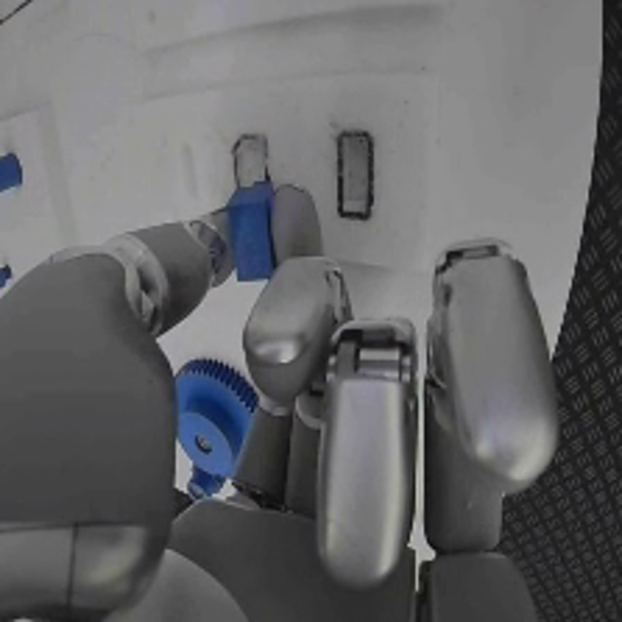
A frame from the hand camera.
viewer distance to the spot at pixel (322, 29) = 10.6cm
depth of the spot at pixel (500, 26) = 9.2cm
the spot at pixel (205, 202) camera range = 13.8cm
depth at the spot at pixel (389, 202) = 11.8cm
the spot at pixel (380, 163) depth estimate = 11.3cm
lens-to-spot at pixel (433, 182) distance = 11.1cm
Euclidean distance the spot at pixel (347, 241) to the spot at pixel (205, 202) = 5.5cm
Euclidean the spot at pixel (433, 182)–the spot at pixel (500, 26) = 4.3cm
